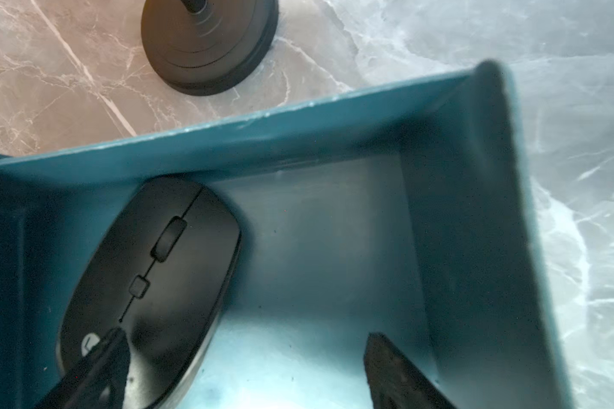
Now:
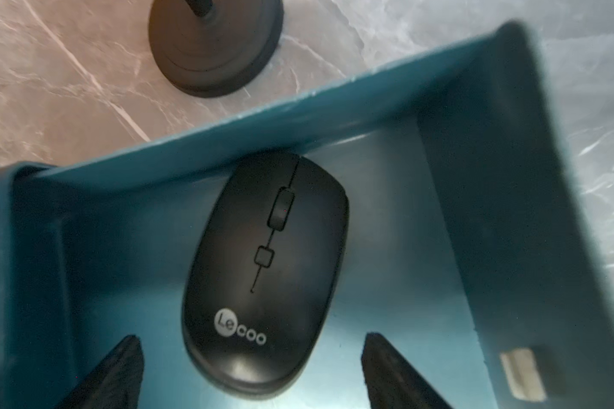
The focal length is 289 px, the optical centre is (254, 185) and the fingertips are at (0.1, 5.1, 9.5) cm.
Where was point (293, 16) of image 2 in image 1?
[288, 17]
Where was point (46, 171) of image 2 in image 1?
out of view
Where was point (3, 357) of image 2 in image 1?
out of view
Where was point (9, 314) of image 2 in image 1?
out of view
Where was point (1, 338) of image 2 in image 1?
out of view
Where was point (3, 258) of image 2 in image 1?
out of view
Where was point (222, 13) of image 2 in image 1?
[214, 11]
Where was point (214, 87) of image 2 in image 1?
[203, 86]
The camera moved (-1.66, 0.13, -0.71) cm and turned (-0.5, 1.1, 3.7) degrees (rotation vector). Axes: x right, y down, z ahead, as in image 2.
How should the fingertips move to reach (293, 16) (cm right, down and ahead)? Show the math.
Match in image 1: (288, 17)
Lens distortion: small
Without the rotation = (288, 17) rotated by (0.5, -1.1, -3.7) degrees = (272, 12)
Shift in x = 272 - 293 = -21 px
Pixels from centre = 272 - 254 = 18 px
Depth = (focal length * move right - pixels from centre * move ahead) / shift = (289 * (-1.66) - 18 * (-0.71)) / (-21) = (-479.74 - (-12.78)) / (-21) = -466.96 / (-21) = 22.2 cm
Right of the camera: about 3.0 cm
Down from the camera: about -12.2 cm
From the fingertips = (right, down, depth) - fingertips = (3.0, -12.2, 22.2) - (0.1, 5.1, 9.5) = (2.9, -17.3, 12.7) cm
Would closing now pinch that exact spot? no
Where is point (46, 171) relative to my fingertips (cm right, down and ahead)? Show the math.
Match in image 1: out of view, so can't triangulate
Depth: about 10.0 cm
Right of the camera = (x - centre x) * depth / focal length = (46 - 254) * 10.0 / 289 = -7.2 cm
Down from the camera = (y - centre y) * depth / focal length = (171 - 185) * 10.0 / 289 = -0.5 cm
From the fingertips = (right, down, depth) - fingertips = (-7.2, -0.5, 10.0) - (0.1, 5.1, 9.5) = (-7.3, -5.6, 0.5) cm
Would closing now pinch that exact spot? no
